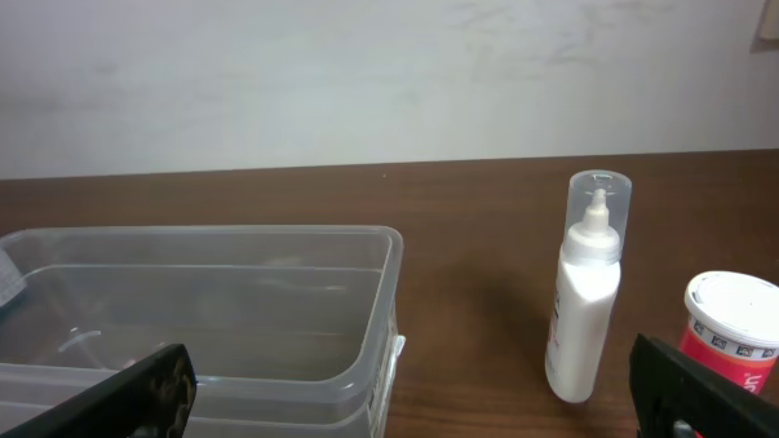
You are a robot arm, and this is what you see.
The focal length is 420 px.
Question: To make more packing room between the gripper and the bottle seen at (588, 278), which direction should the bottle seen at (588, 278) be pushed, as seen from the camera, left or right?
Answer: right

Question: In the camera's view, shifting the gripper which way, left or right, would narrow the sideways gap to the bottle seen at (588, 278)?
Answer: right

